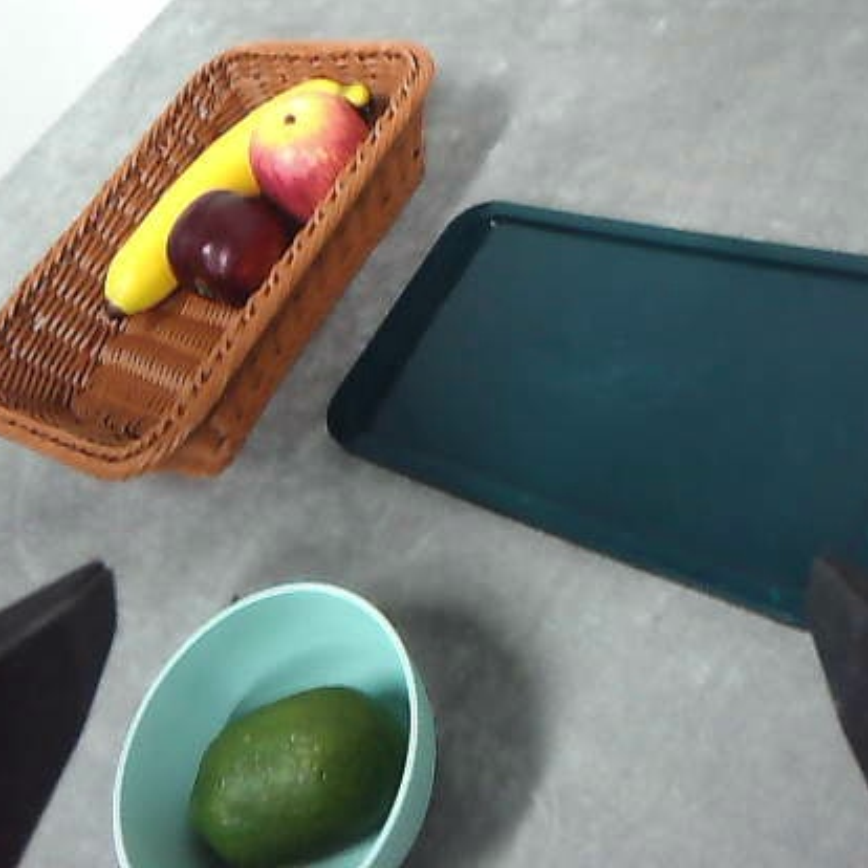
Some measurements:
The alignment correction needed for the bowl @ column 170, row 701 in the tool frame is 11 centimetres left and 18 centimetres down.
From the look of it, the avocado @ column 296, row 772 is 33 centimetres from the camera.
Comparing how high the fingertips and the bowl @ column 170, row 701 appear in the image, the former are higher.
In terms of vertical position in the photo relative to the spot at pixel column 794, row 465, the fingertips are further down.
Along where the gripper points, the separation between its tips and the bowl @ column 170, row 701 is 19 centimetres.
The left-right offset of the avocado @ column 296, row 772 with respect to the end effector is 6 centimetres left.
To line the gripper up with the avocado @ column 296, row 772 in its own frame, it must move 18 centimetres down.
